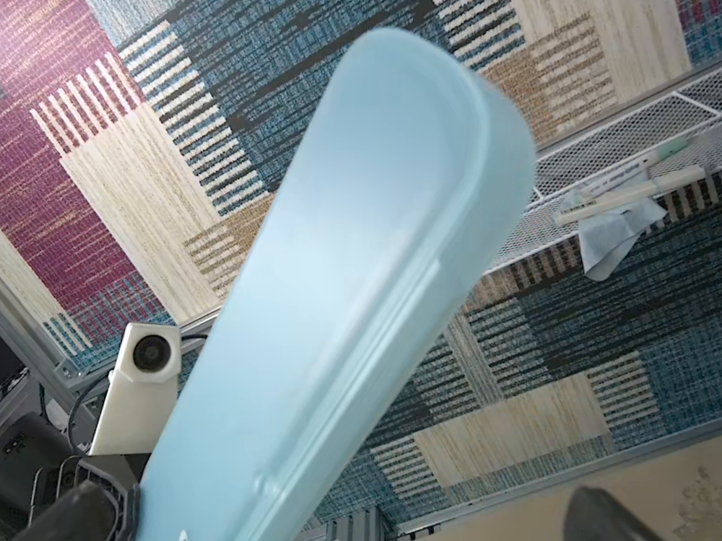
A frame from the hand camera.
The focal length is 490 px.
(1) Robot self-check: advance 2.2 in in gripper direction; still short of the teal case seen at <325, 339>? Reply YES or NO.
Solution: NO
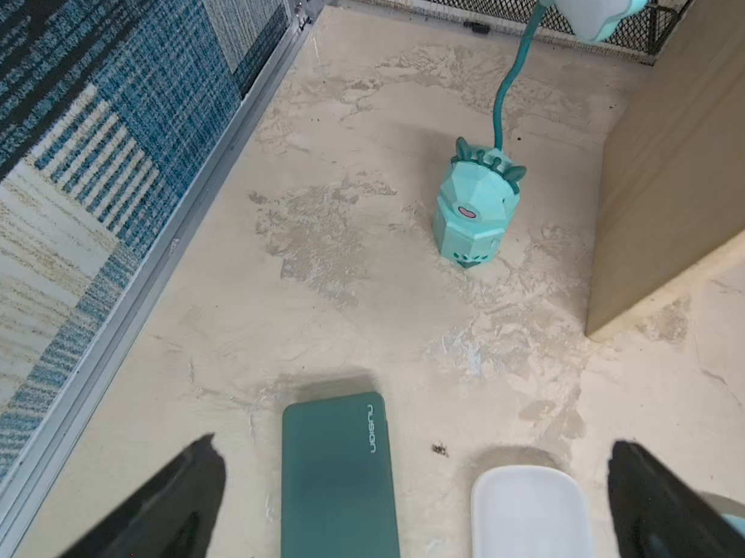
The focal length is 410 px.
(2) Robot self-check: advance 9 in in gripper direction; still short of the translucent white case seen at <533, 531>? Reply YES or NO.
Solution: NO
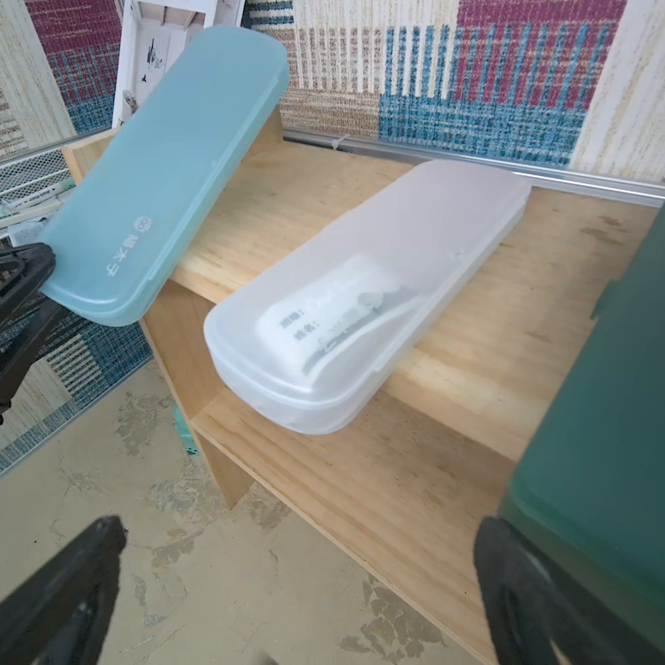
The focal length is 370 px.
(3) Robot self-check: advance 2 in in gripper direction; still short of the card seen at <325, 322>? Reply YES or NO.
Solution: YES
